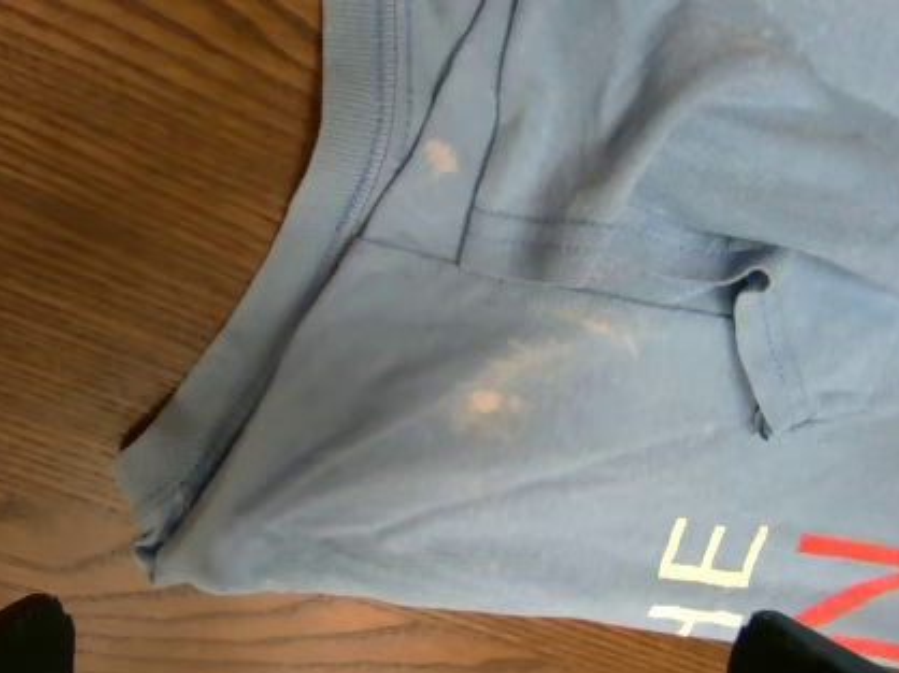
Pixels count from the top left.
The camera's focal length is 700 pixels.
how far is the cloth located at column 641, row 375 in front of gripper along the direction its pointing
Use m. Reply in plain English. The along-axis distance from the fingertips to the cloth located at column 641, row 375 works out to 0.115 m.
Check: the cloth located at column 641, row 375 lies to the left of the end effector? No.
